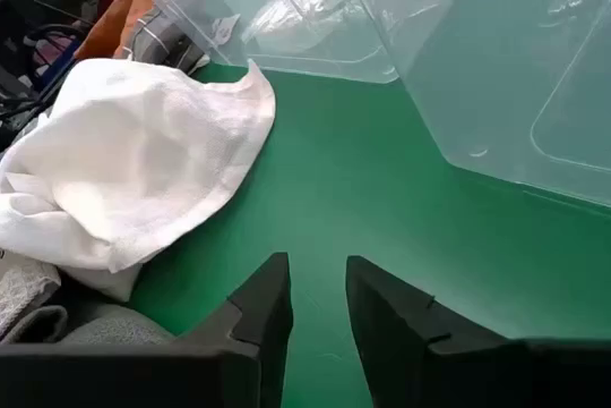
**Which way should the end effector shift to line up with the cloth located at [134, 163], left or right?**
Left.

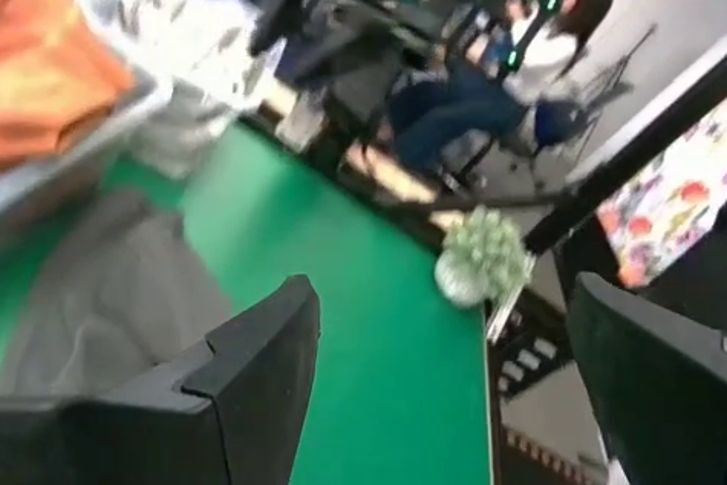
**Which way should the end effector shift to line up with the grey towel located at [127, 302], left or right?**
Left.

